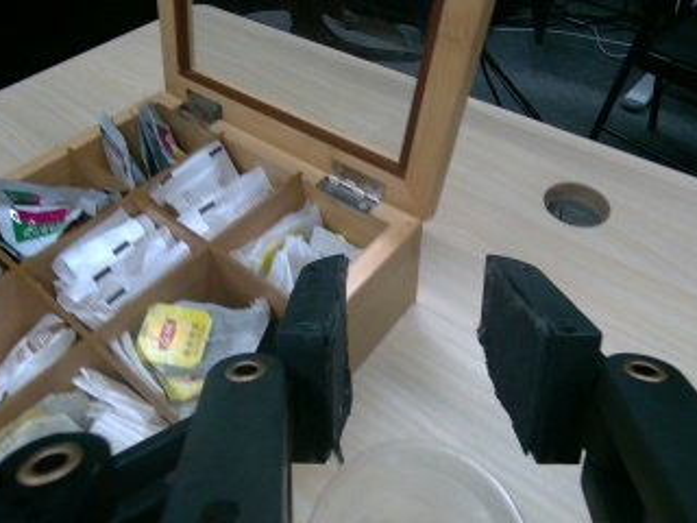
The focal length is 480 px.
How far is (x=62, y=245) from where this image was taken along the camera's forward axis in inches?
10.26

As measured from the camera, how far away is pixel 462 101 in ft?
0.721

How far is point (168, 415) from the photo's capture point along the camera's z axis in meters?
0.202

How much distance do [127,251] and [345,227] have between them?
0.123 meters

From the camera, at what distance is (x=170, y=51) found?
1.091 ft

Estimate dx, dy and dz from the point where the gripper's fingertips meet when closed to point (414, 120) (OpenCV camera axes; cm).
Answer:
(1.8, -7.6, 12.2)

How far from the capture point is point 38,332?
0.264 meters

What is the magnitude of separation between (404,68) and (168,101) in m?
0.189

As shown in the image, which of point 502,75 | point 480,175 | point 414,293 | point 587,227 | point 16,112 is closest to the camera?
point 414,293

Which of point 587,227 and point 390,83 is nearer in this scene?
point 390,83

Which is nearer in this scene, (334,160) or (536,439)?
(536,439)

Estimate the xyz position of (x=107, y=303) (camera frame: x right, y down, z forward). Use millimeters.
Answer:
(-112, 20, 226)

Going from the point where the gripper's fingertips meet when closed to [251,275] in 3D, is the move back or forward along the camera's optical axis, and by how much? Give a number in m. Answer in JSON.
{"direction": "forward", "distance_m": 0.124}

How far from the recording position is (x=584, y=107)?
147.1cm

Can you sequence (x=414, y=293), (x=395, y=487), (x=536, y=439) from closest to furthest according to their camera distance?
(x=536, y=439)
(x=395, y=487)
(x=414, y=293)

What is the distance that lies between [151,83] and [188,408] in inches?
15.86

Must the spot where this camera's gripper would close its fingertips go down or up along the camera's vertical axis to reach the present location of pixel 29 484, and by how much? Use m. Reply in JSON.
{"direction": "down", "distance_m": 0.018}

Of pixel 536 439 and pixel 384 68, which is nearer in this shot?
pixel 536 439

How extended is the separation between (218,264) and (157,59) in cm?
38.8

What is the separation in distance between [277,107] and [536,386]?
0.266 metres

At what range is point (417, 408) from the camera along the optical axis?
0.864 feet

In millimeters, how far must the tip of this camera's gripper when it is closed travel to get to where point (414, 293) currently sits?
191

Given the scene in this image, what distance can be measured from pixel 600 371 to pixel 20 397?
224mm

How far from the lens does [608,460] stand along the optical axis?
0.068 meters

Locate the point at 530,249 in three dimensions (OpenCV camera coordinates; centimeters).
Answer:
(13.0, -0.9, 33.0)

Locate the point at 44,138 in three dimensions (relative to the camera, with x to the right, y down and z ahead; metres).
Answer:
(-0.281, -0.114, 0.452)

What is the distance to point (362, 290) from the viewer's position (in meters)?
0.234
